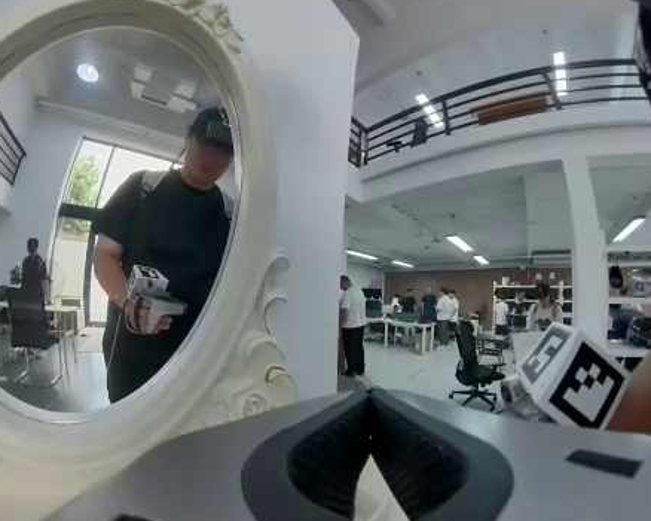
Is the spot at pixel [410, 221] in excess of 5 feet from the lens? -> Yes.
Is the spot at pixel [464, 171] nearer than 9 feet to the camera or not? -> Yes.
In three-dimensional space, how far apart are the spot at pixel [464, 171] and the spot at pixel [410, 221] in feet? Just the number. -> 5.5
what depth is the spot at pixel [358, 234] at
(in feet) Just the number. -> 14.8
what's the real distance the spot at pixel [295, 158] to the spot at pixel [503, 218]
(in feet) Just the number. -> 12.8
